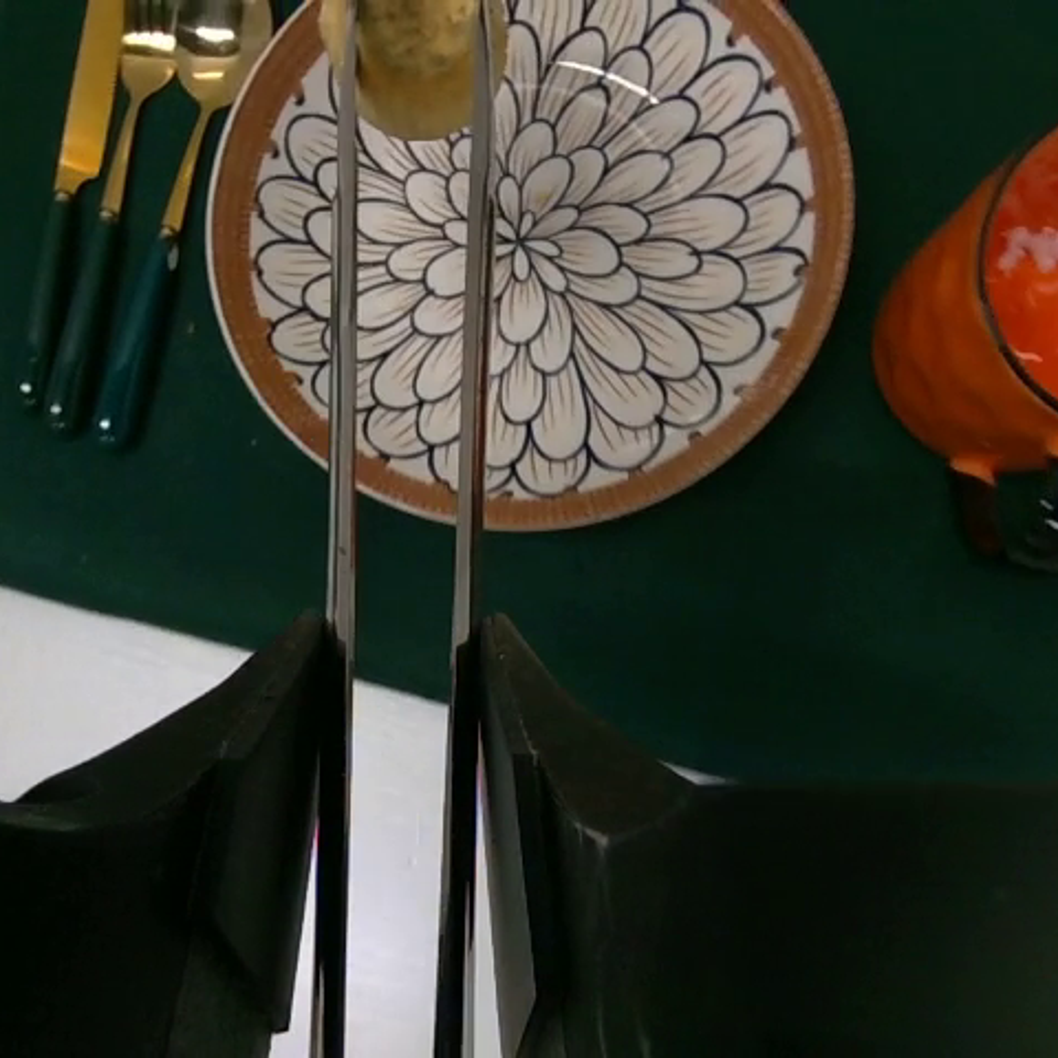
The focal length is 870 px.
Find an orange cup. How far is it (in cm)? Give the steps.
Position in the image: (997, 342)
Opposite edges: (997, 173), (997, 554)
Apparent span = 554 - 173 = 381 px
True span ≈ 10.0 cm
Distance from the camera = focal length * true span / apparent span = 870 * 10.0 / 381 = 22.8 cm
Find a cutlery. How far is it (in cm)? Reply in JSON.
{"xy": [223, 38], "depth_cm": 31.3}
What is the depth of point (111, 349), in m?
0.325
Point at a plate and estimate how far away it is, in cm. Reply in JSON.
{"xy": [673, 214], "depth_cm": 29.5}
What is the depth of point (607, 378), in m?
0.294
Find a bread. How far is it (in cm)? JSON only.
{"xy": [413, 42], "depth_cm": 18.2}
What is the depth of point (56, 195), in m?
0.329
